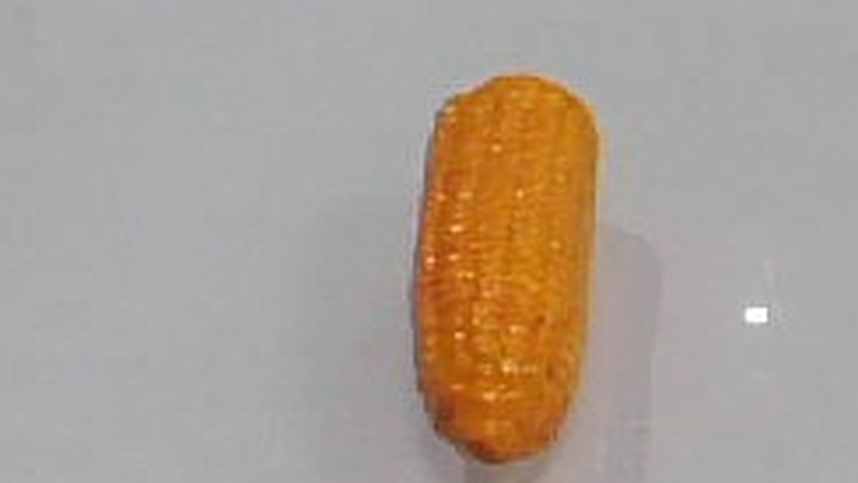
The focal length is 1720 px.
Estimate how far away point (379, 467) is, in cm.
40.2
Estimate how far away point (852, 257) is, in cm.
44.2
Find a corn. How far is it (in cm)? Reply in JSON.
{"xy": [502, 260], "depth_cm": 39.6}
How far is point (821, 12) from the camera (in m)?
0.567
